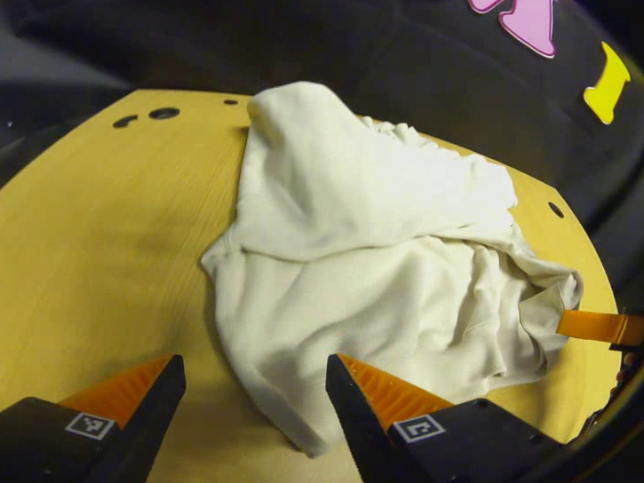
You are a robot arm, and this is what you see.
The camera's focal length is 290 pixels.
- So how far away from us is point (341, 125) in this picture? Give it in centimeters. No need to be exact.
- Its depth is about 29 centimeters.
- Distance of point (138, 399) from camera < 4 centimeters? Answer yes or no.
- no
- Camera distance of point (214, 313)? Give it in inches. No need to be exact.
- Looks like 7 inches.
